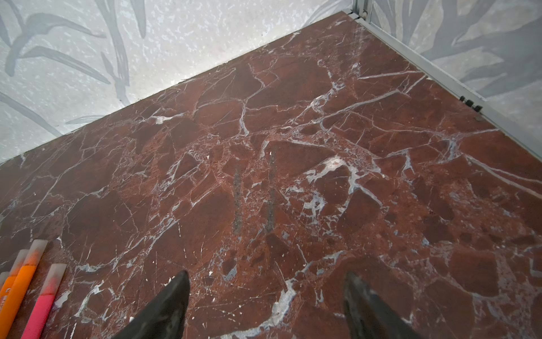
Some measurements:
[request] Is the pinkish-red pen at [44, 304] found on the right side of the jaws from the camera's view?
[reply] no
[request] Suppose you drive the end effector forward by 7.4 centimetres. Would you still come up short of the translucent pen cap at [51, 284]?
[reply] yes
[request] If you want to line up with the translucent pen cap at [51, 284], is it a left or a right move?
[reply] Left, I think.
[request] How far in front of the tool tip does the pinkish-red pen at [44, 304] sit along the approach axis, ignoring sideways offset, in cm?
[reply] 8 centimetres more.
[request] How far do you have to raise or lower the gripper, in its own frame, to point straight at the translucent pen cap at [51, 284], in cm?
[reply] Move 15 centimetres down.
